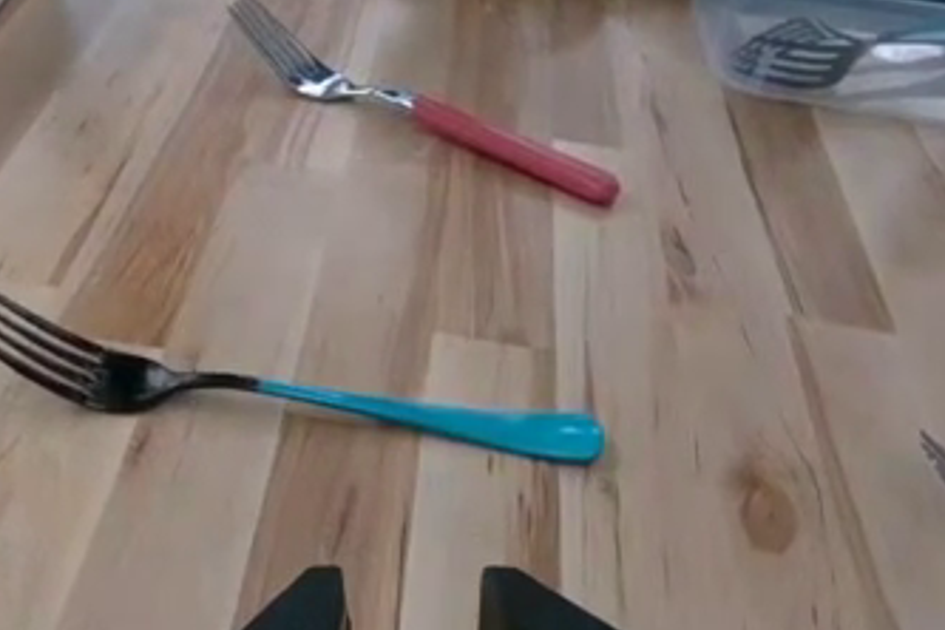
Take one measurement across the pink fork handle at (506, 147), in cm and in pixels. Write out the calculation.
True size ≈ 9.8 cm
Edge pixels: (411, 106), (617, 195)
Apparent size = √((617 − 411)² + (195 − 106)²) = 224 px
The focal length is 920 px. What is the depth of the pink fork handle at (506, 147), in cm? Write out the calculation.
Distance = focal length × true size / apparent size = 920 × 9.8 / 224 = 40.2 cm
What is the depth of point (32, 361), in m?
0.288
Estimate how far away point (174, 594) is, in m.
0.245
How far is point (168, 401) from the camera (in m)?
0.289
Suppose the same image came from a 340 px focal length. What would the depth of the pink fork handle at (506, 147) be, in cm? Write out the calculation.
Distance = focal length × true size / apparent size = 340 × 9.8 / 224 = 14.9 cm
